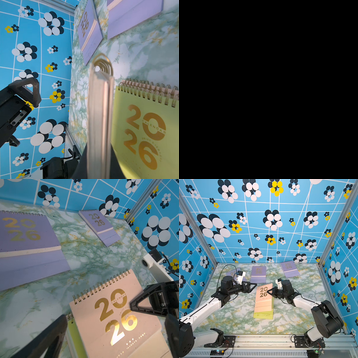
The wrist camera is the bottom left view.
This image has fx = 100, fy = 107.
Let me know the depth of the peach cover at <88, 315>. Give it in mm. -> 200 mm.
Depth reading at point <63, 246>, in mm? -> 379 mm.
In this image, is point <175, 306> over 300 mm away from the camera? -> No.
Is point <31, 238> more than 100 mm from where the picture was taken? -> Yes.
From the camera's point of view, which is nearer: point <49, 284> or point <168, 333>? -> Point <168, 333>.
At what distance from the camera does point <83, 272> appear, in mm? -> 360 mm.
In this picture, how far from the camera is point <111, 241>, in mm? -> 511 mm.
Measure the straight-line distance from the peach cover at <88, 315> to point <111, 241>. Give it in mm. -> 398 mm.
